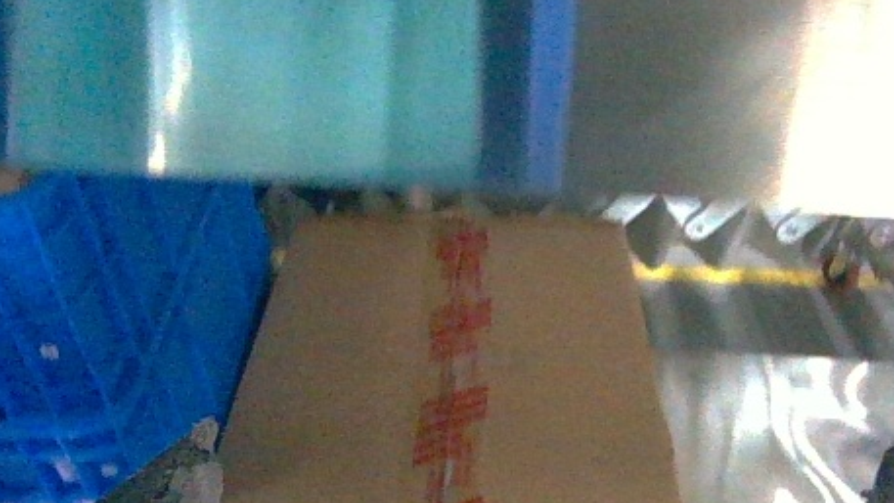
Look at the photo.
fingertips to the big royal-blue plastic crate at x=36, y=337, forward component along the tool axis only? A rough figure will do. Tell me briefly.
Close to 284mm.
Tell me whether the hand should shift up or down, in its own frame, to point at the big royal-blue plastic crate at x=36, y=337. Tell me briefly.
The gripper should go down.
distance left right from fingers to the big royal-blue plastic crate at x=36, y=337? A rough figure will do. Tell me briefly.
Roughly 261mm left.
